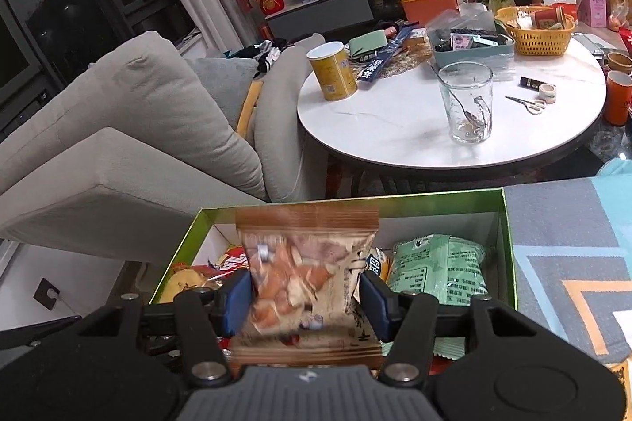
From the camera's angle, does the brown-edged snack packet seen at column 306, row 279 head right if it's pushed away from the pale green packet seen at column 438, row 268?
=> no
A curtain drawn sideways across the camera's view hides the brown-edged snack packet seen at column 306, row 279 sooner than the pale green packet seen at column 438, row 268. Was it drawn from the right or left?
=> left
